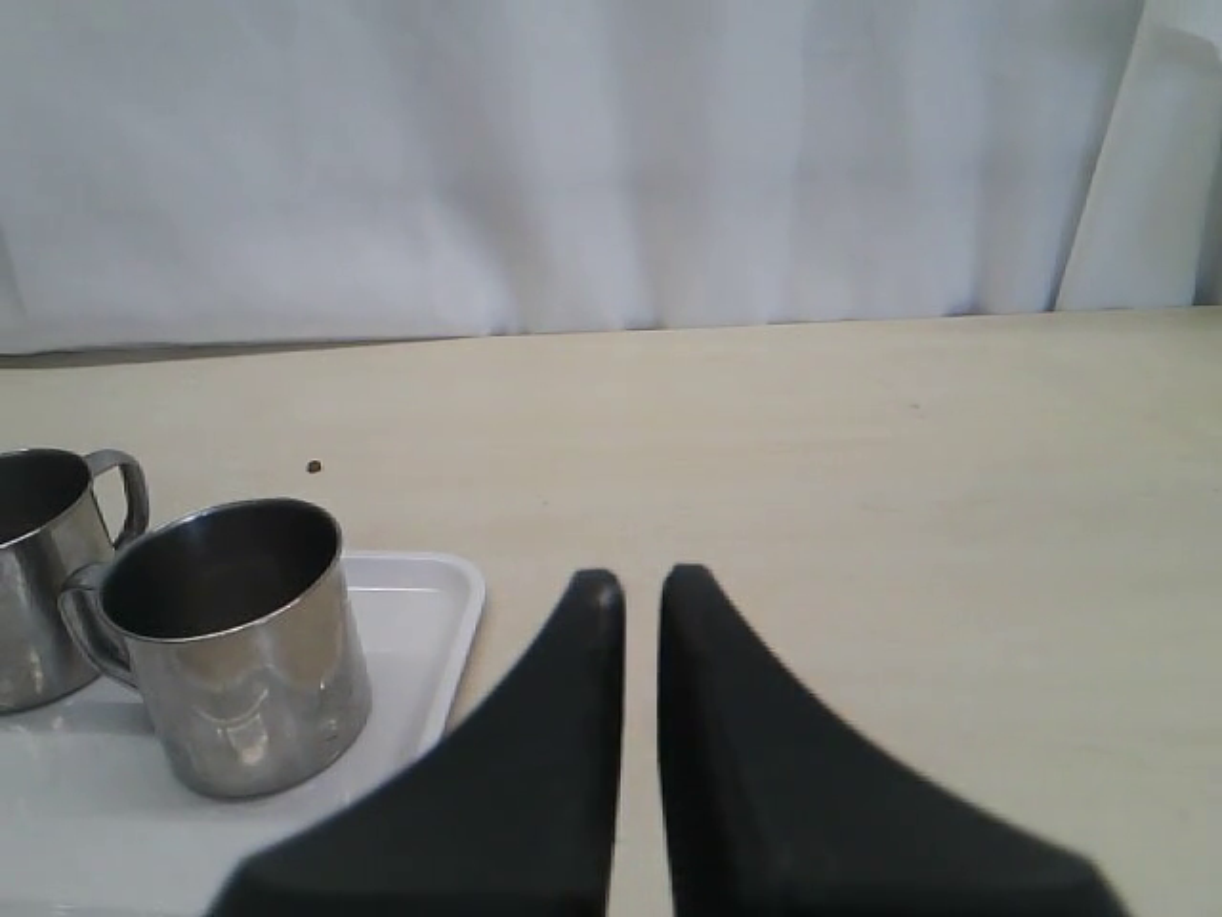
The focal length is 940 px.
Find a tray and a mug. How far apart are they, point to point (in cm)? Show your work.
Tray: at (104, 839), depth ≈ 33.2 cm
Mug: at (239, 635), depth ≈ 31.4 cm
Offset across the image ≈ 9.3 cm
Depth offset = 33.2 − 31.4 = 1.8 cm
Distance = √(offset across the image² + depth offset²) = √(9.3² + 1.8²) = 9.5 cm
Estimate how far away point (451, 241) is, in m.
0.665
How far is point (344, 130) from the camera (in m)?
0.617
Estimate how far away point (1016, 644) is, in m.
0.399
